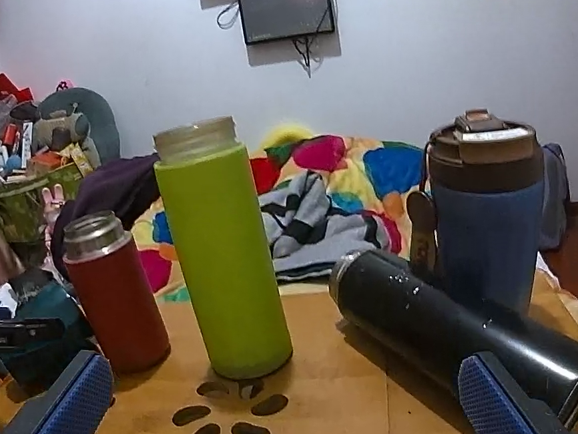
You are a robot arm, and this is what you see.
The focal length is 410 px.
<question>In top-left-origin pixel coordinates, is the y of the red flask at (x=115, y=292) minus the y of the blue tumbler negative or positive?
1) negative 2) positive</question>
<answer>2)</answer>
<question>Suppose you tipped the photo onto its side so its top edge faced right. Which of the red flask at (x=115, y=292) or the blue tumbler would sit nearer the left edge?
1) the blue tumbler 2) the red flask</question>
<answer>2)</answer>
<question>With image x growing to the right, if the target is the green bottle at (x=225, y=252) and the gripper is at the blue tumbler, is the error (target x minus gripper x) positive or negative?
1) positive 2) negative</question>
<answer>2)</answer>
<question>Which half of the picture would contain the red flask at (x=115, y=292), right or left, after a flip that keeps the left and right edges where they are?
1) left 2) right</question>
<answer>1)</answer>
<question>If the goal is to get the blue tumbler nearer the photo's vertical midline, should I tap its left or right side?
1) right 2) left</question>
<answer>1)</answer>
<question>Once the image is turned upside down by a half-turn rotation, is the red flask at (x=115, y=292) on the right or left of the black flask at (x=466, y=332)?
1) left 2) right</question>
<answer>2)</answer>
